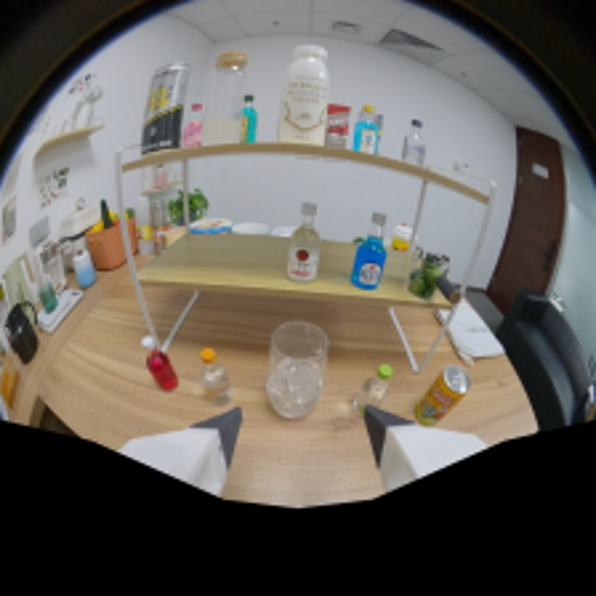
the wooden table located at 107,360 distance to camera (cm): 32.0
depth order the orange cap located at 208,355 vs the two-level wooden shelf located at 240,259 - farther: two-level wooden shelf
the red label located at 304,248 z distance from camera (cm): 26.9
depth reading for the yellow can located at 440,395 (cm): 25.4
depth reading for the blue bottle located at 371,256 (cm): 27.2
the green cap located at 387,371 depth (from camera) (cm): 26.0
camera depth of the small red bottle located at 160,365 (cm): 27.5
